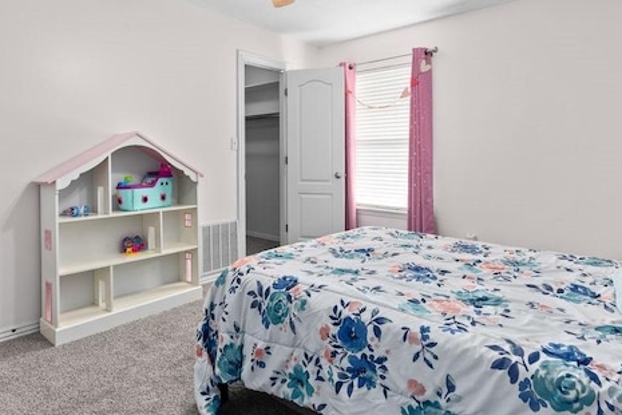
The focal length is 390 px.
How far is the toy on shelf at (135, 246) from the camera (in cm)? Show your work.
Edges: (121, 244), (146, 244)
Actual size ≈ 20.4 cm
Apparent size = 146 − 121 = 25 px
Depth = focal length × actual size / apparent size = 390 × 20.4 / 25 = 318.2 cm
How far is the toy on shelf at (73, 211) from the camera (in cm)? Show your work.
Edges: (59, 214), (91, 212)
Actual size ≈ 22.3 cm
Apparent size = √((91 − 59)² + (214 − 212)²) = 32 px
Depth = focal length × actual size / apparent size = 390 × 22.3 / 32 = 271.8 cm
